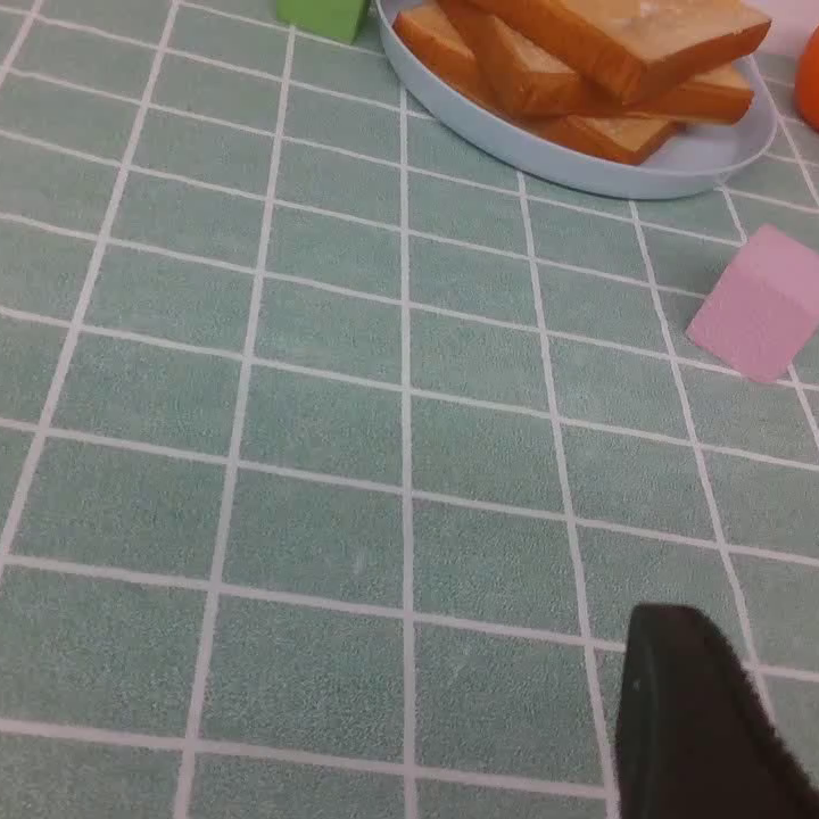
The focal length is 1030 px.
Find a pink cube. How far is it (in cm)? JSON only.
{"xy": [767, 305], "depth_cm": 34.6}
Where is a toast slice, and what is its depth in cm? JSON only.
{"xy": [610, 138], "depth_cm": 40.2}
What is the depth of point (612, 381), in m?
0.348
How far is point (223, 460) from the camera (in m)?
0.275
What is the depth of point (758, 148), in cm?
44.8
